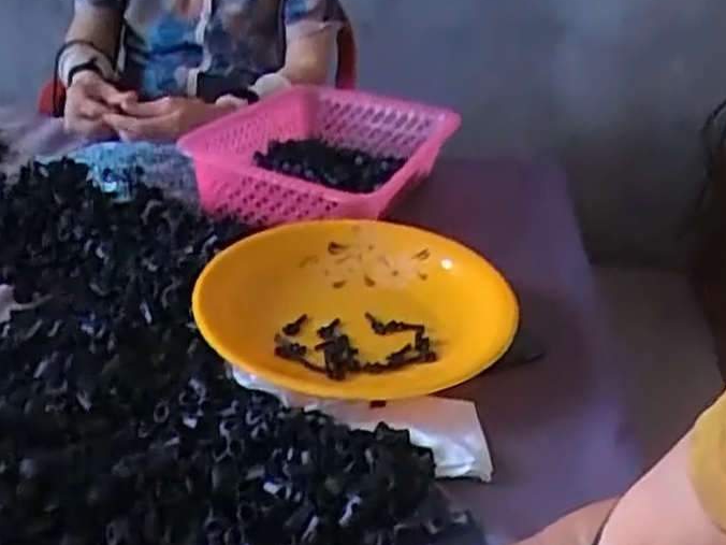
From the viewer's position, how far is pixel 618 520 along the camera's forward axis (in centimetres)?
33.6

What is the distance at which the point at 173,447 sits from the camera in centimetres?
49.2

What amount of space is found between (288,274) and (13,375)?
0.254 meters

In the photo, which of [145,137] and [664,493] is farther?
[145,137]

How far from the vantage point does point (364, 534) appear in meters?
0.452

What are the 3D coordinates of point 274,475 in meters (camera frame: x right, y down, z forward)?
(-0.051, 0.117, 0.476)

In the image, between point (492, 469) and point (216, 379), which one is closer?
point (492, 469)

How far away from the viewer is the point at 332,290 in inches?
28.09

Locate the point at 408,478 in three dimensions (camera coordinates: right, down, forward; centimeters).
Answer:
(2.8, 12.6, 50.2)

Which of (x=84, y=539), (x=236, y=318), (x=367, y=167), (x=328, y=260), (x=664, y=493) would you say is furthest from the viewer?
(x=367, y=167)

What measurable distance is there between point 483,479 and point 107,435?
0.233 m

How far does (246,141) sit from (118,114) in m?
0.169

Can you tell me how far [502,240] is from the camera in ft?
5.270

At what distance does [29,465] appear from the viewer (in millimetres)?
449

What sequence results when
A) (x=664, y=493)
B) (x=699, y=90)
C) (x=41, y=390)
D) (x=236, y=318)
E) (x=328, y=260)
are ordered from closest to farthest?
(x=664, y=493) → (x=41, y=390) → (x=236, y=318) → (x=328, y=260) → (x=699, y=90)

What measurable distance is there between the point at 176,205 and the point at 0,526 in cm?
42.9

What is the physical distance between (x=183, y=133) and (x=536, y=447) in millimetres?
483

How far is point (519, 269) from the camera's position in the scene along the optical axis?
5.492 ft

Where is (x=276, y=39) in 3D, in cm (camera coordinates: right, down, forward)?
(-13.0, -34.9, 124.8)

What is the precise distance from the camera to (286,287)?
0.695 metres

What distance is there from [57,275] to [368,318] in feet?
0.861

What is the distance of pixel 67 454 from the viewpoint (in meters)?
0.466

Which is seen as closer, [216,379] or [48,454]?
[48,454]
